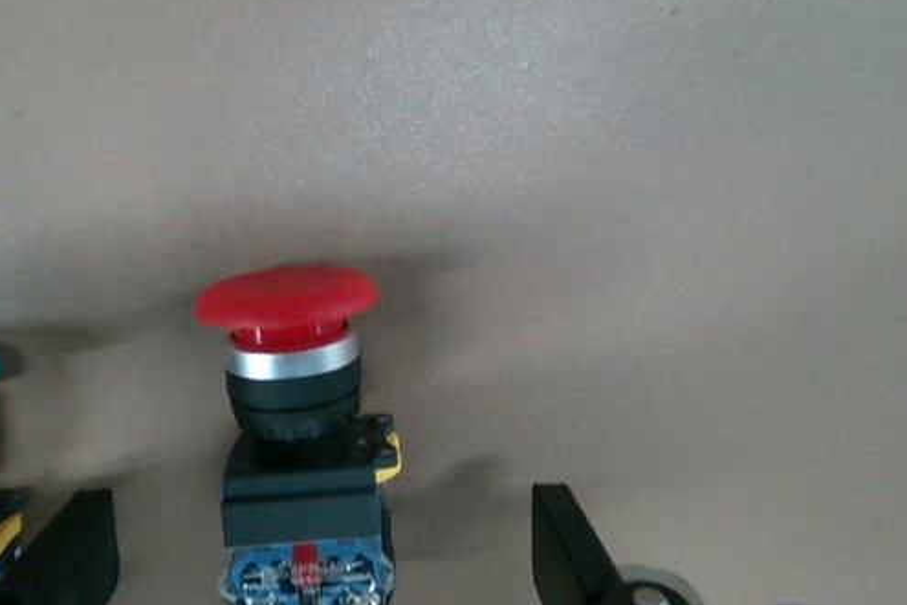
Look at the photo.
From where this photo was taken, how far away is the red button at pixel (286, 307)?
15.1 cm
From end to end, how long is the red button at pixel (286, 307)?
3.8 cm
